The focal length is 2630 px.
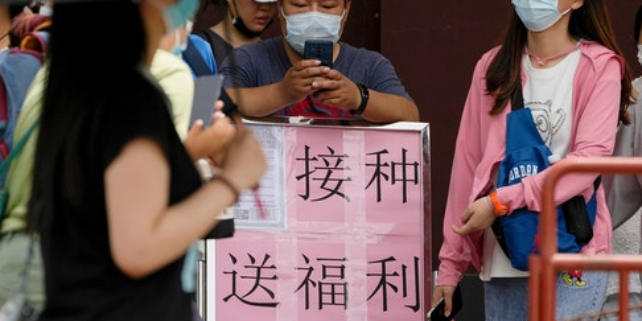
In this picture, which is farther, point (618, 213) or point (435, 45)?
point (435, 45)

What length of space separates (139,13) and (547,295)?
2.05 m

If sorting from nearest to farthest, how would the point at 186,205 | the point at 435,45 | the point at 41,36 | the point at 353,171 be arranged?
1. the point at 186,205
2. the point at 41,36
3. the point at 353,171
4. the point at 435,45

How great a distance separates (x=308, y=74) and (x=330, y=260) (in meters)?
0.86

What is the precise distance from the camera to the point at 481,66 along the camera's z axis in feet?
35.3

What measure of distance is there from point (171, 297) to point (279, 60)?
542 cm

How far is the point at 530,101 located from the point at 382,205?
3.29ft

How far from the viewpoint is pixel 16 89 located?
9.17m

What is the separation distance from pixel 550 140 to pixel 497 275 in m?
0.58

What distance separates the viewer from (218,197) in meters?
6.03

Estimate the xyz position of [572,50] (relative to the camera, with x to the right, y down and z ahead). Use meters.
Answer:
(1.00, -0.44, 10.44)

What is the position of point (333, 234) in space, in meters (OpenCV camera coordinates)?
(0.05, 0.31, 11.14)

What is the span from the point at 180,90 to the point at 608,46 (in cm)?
300

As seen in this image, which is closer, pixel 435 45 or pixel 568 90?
pixel 568 90

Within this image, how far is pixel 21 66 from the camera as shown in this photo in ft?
30.0

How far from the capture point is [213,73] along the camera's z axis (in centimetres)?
956

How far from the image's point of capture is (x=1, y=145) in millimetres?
9201

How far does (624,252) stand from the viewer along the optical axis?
39.6 ft

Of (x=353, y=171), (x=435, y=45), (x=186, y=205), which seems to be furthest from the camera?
(x=435, y=45)

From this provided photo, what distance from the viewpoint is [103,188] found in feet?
19.4

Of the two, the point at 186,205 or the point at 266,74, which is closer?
the point at 186,205

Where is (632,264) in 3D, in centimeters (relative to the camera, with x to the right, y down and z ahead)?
(92, 31, 777)

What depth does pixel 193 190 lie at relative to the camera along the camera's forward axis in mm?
6120
